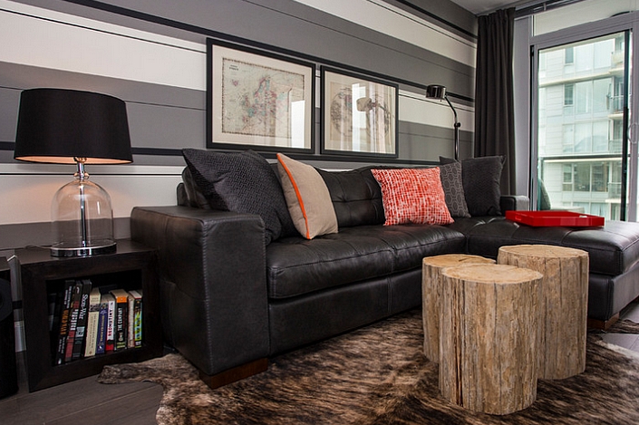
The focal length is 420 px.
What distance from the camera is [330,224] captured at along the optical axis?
7.74ft

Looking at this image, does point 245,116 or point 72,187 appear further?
point 245,116

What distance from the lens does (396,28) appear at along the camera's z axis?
376 cm

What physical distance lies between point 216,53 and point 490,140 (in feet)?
10.3

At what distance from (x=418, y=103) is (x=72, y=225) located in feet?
10.2

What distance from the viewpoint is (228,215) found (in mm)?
1671

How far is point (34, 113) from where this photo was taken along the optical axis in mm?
1728

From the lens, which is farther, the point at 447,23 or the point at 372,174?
the point at 447,23

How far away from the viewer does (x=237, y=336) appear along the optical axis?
166cm

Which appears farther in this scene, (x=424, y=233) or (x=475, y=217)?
(x=475, y=217)

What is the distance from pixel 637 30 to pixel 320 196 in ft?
12.0

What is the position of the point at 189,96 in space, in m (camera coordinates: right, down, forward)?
(-0.76, -0.69, 2.56)

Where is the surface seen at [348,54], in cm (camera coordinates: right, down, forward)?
(25, -129, 340)

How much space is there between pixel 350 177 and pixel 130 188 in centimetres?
139

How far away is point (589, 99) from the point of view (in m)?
4.04

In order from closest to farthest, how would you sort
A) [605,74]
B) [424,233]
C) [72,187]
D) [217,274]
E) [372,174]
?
[217,274] < [72,187] < [424,233] < [372,174] < [605,74]

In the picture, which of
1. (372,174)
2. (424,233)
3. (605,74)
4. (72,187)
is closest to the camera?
(72,187)

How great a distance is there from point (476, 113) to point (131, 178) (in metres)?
3.67

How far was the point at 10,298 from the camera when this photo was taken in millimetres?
1656

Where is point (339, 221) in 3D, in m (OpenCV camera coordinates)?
(0.14, 0.06, 2.73)

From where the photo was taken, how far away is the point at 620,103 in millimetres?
3799

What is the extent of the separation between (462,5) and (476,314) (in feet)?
13.7

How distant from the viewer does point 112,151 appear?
1.85 metres
